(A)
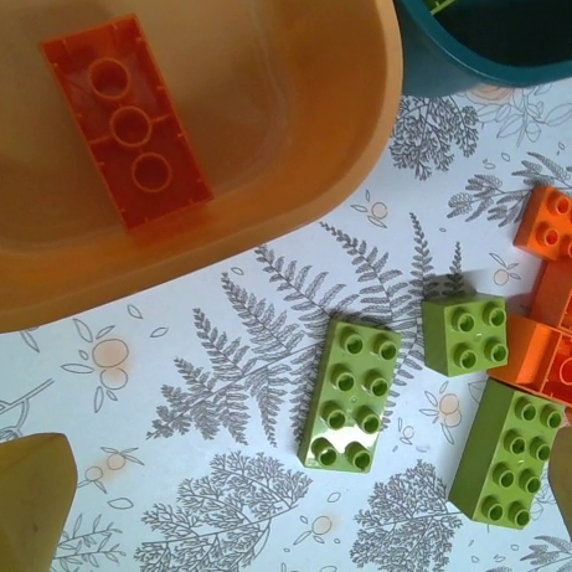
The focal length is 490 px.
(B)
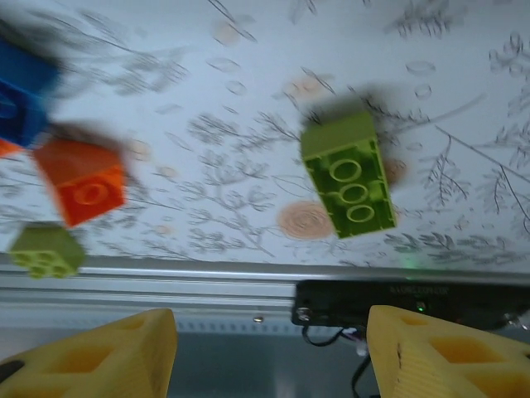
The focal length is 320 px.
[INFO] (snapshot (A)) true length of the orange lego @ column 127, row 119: 62 millimeters
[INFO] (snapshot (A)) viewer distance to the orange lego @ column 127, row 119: 158 millimeters
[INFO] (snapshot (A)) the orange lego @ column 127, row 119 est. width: 30 millimeters
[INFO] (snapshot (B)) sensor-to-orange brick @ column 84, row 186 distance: 156 millimeters
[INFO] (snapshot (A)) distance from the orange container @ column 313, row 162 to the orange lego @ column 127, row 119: 63 millimeters
